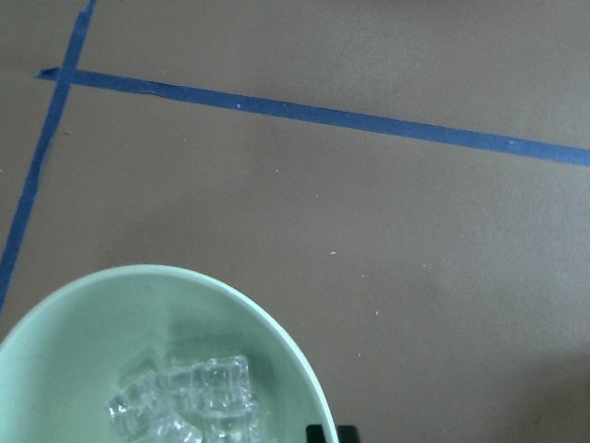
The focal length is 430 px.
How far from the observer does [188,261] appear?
24.8 cm

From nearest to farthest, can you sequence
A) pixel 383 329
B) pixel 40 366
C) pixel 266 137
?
pixel 40 366
pixel 383 329
pixel 266 137

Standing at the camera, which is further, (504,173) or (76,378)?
(504,173)

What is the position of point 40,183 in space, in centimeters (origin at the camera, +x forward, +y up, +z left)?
(26.0, 2.3, 15.6)

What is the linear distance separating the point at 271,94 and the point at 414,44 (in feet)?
0.310

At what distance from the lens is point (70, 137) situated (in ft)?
0.867

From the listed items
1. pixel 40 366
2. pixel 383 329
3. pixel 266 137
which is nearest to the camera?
pixel 40 366

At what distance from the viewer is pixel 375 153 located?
0.255 m

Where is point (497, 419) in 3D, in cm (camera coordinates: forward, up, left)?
(22.8, -10.7, -10.8)

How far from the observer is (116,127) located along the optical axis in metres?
0.264

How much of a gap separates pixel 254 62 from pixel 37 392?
21.1 centimetres

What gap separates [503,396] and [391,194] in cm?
12.6

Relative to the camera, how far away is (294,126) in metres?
0.260

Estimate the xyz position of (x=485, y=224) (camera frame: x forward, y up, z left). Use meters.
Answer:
(0.246, -0.003, -0.109)

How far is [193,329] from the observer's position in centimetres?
20.4

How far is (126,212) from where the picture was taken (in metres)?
0.255

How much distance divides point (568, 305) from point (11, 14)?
1.277ft

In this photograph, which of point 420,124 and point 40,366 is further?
point 420,124

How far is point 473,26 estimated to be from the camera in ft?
0.874

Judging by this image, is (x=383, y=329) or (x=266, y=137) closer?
(x=383, y=329)

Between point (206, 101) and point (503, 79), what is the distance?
183 millimetres

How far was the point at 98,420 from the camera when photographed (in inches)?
7.68

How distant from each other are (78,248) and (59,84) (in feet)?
0.351
